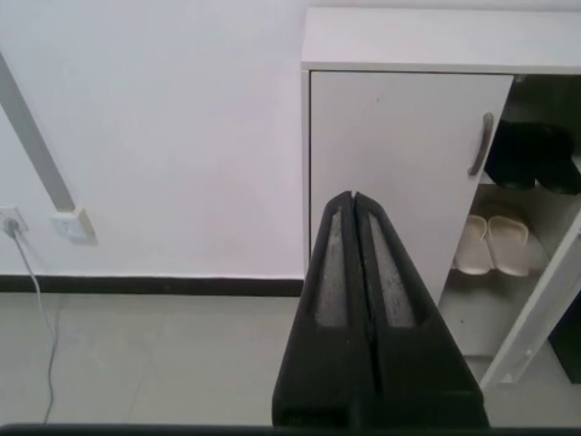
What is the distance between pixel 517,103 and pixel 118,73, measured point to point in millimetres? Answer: 788
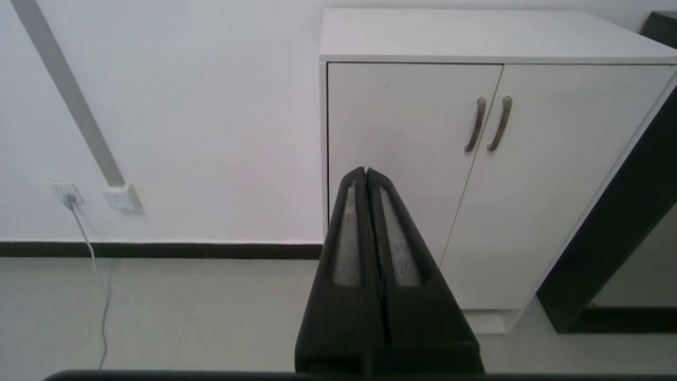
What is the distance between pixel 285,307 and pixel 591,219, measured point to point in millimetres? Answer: 859
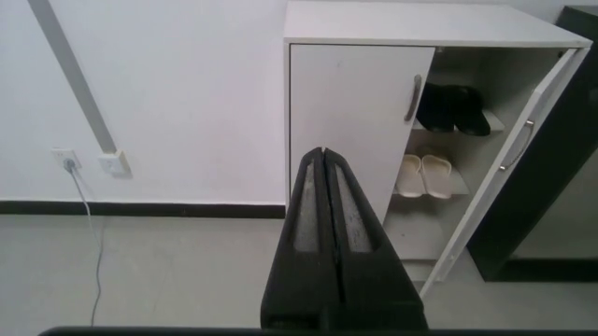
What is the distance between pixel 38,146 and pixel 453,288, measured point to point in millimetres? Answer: 1459
